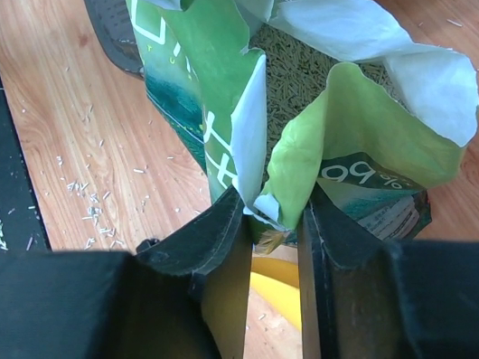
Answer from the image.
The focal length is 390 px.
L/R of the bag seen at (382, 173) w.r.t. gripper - Right.
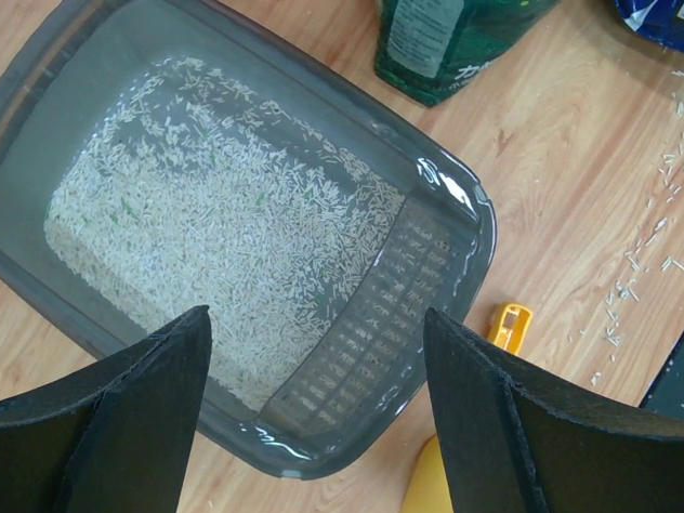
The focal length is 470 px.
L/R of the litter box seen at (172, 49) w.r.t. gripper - Left.
